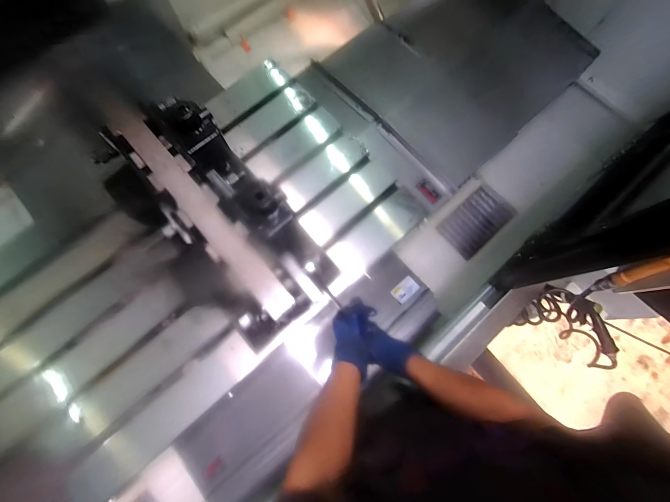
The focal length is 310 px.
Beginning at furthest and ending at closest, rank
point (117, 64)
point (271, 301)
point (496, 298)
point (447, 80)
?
point (117, 64) → point (447, 80) → point (496, 298) → point (271, 301)

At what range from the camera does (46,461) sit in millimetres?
590

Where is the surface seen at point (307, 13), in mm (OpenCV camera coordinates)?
(-149, -1270, 1632)

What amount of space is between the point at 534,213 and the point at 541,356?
0.709 metres

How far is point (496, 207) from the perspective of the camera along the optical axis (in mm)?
1641

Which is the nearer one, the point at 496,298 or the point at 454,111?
the point at 496,298

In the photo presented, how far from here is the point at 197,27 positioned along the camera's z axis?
143.2 cm

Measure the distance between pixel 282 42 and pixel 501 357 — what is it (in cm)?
199.0

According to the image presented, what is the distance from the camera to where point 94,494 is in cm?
59.9

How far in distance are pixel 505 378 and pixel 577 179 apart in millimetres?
991

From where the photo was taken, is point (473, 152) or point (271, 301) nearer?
point (271, 301)

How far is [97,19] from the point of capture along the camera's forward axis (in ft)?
3.993

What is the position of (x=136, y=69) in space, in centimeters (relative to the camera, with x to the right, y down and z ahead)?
(-89.9, -82.3, 138.6)

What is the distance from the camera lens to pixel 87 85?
1298mm

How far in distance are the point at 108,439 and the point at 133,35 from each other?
5.058 feet

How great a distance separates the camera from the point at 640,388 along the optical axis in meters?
1.553

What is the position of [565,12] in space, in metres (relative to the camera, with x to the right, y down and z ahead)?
(0.910, -0.945, 1.208)

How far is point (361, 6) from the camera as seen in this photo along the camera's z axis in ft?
5.488

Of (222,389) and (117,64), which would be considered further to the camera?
(117,64)

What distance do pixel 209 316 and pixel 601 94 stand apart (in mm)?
1650

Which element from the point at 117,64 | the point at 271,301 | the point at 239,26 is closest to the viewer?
the point at 271,301

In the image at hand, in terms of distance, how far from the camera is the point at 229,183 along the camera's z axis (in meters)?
0.550

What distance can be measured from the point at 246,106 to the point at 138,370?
0.690 metres
